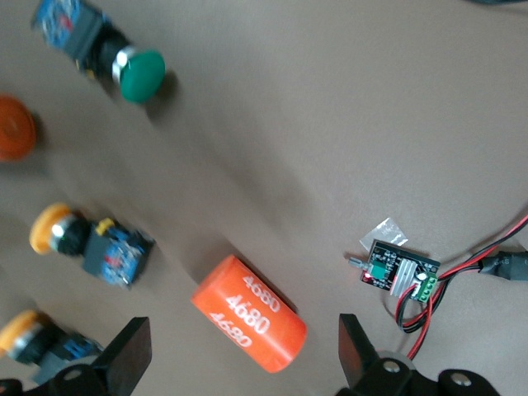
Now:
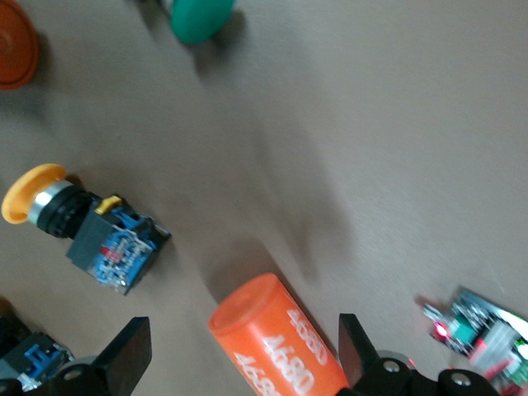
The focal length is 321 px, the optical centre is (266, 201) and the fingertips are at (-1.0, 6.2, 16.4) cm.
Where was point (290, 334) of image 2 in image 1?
[247, 293]
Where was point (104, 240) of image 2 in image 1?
[105, 251]
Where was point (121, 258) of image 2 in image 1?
[120, 263]
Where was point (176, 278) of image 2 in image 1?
[165, 272]
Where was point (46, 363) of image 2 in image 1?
[82, 352]
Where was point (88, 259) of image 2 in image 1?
[97, 268]
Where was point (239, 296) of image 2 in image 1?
[211, 275]
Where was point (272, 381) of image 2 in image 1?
[239, 328]
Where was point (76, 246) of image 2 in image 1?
[87, 260]
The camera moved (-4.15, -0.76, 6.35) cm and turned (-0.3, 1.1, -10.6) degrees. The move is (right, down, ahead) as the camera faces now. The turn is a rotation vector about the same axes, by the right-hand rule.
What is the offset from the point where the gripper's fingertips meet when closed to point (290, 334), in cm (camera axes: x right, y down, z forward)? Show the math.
Same point in image 1: (247, 293)
Lens distortion: small
Corrected for the turn = (247, 293) rotated by (0.3, -1.1, 10.6) degrees = (224, 286)
Shift in x = 224 − 290 = -66 px
Pixels from centre = 224 − 266 = -42 px
Depth = (focal length × move right − pixels from centre × move ahead) ÷ shift = (321 × (-4.15) − (-42) × 6.35) ÷ (-66) = (-1332.15 − (-266.7)) ÷ (-66) = -1065.45 ÷ (-66) = 16.1 cm
Right of the camera = (x − centre x) × depth ÷ focal length = (290 − 266) × 16.1 ÷ 321 = 1.2 cm
Down from the camera = (y − centre y) × depth ÷ focal length = (334 − 201) × 16.1 ÷ 321 = 6.7 cm
Offset = (right, down, depth) − fingertips = (1.2, 6.7, 16.1) − (-1.0, 6.2, 16.4) = (2.2, 0.5, -0.3) cm
Would the fingertips close on that exact spot? maybe
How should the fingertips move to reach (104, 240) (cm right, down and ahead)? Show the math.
Same point in image 1: (105, 251)
Lens distortion: small
Corrected for the turn = (105, 251) rotated by (0.3, -1.1, 10.6) degrees = (91, 218)
Shift in y = 218 − 240 = -22 px
Pixels from centre = 218 − 201 = 17 px
Depth = (focal length × move down − pixels from centre × move ahead) ÷ shift = (321 × (-0.76) − 17 × 6.35) ÷ (-22) = (-243.96 − 107.95) ÷ (-22) = -351.91 ÷ (-22) = 16.0 cm
Right of the camera = (x − centre x) × depth ÷ focal length = (104 − 266) × 16.0 ÷ 321 = -8.1 cm
Down from the camera = (y − centre y) × depth ÷ focal length = (240 − 201) × 16.0 ÷ 321 = 1.9 cm
Offset = (right, down, depth) − fingertips = (-8.1, 1.9, 16.0) − (-1.0, 6.2, 16.4) = (-7.1, -4.3, -0.4) cm
Would the fingertips close on that exact spot? no
